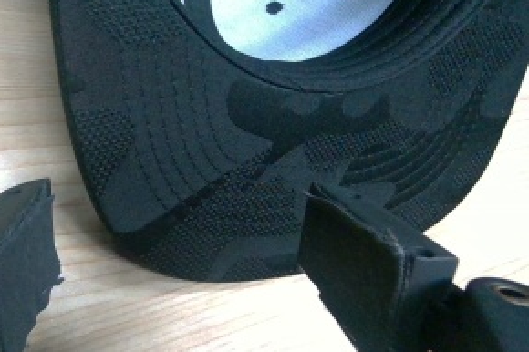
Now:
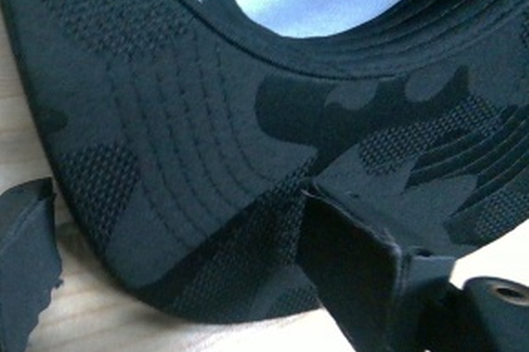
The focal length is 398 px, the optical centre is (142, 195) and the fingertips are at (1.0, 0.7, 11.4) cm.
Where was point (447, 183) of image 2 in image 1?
[373, 186]
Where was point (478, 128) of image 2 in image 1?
[397, 145]
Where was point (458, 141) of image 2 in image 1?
[381, 153]
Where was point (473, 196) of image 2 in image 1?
[393, 200]
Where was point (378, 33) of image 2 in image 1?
[326, 63]
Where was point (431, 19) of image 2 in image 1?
[365, 57]
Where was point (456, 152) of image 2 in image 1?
[380, 162]
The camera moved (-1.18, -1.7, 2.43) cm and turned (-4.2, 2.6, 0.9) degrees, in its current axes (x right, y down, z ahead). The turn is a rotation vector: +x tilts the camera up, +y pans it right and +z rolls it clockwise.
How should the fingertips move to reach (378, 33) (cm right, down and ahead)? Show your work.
Match in image 1: (326, 63)
Lens distortion: small
Corrected for the turn = (326, 63) rotated by (4.2, -2.6, -0.9) degrees = (307, 30)
Shift in x = 307 − 378 = -71 px
Pixels from centre = 307 − 142 = 165 px
Depth = (focal length × move right − pixels from centre × move ahead) / shift = (398 × (-1.18) − 165 × 2.43) / (-71) = (-469.64 − 400.95) / (-71) = -870.59 / (-71) = 12.3 cm
Right of the camera = (x − centre x) × depth / focal length = (378 − 142) × 12.3 / 398 = 7.3 cm
Down from the camera = (y − centre y) × depth / focal length = (33 − 195) × 12.3 / 398 = -5.0 cm
From the fingertips = (right, down, depth) − fingertips = (7.3, -5.0, 12.3) − (1.0, 0.7, 11.4) = (6.3, -5.7, 0.9) cm
Is that point where the fingertips would close? no
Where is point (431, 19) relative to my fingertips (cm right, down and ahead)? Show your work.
Match in image 1: (365, 57)
Lens distortion: small
Corrected for the turn = (365, 57) rotated by (4.2, -2.6, -0.9) degrees = (345, 24)
Shift in x = 345 − 431 = -86 px
Pixels from centre = 345 − 142 = 203 px
Depth = (focal length × move right − pixels from centre × move ahead) / shift = (398 × (-1.18) − 203 × 2.43) / (-86) = (-469.64 − 493.29) / (-86) = -962.93 / (-86) = 11.2 cm
Right of the camera = (x − centre x) × depth / focal length = (431 − 142) × 11.2 / 398 = 8.1 cm
Down from the camera = (y − centre y) × depth / focal length = (19 − 195) × 11.2 / 398 = -5.0 cm
From the fingertips = (right, down, depth) − fingertips = (8.1, -5.0, 11.2) − (1.0, 0.7, 11.4) = (7.1, -5.7, -0.2) cm
Is that point where the fingertips would close? no
